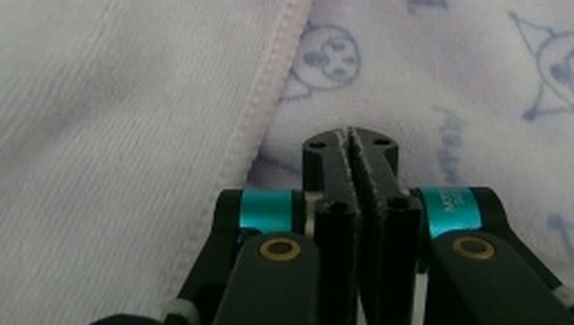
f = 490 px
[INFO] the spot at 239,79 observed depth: 11.3 centimeters
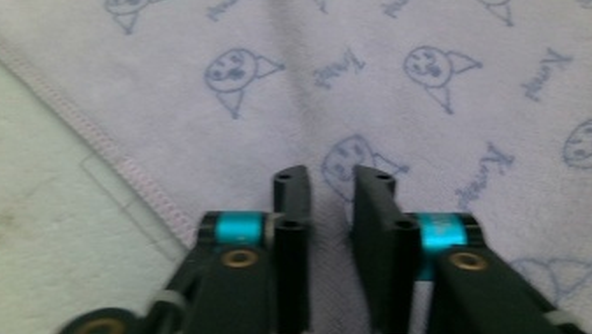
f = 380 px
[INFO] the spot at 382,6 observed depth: 16.2 centimeters
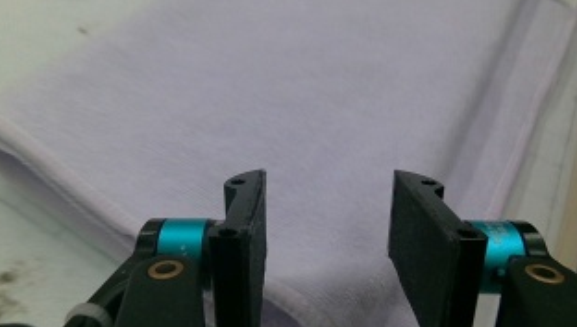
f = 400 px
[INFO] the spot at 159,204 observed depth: 15.5 centimeters
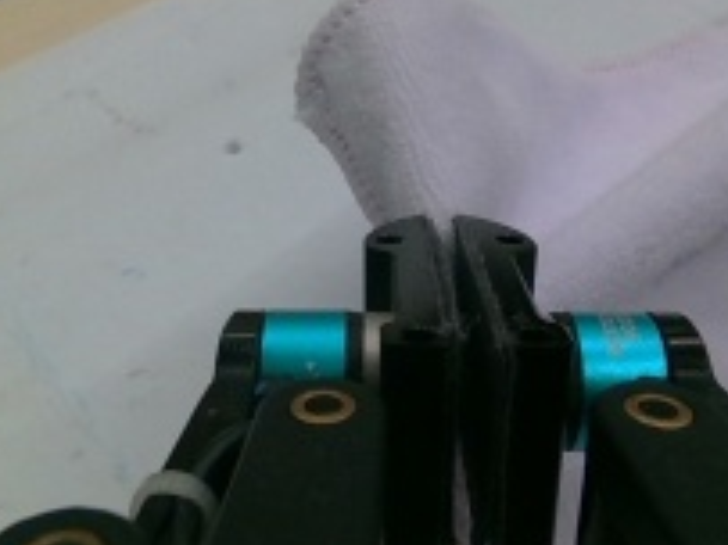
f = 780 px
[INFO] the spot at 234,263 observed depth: 24.0 centimeters
